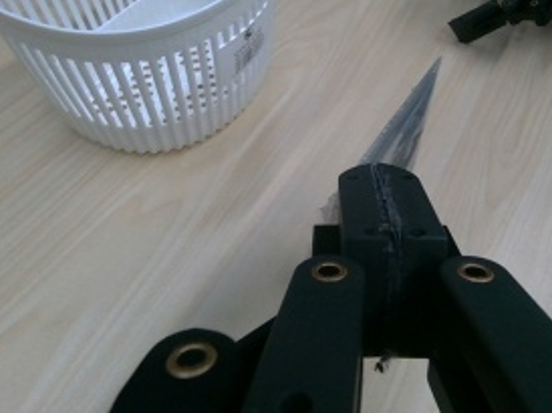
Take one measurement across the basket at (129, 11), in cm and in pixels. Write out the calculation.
True size ~ 13.3 cm
Opposite edges: (7, 41), (270, 41)
Size in the image = 270 - 7 = 263 px
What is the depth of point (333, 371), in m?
0.052
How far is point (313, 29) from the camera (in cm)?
35.5
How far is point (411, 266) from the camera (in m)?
0.082
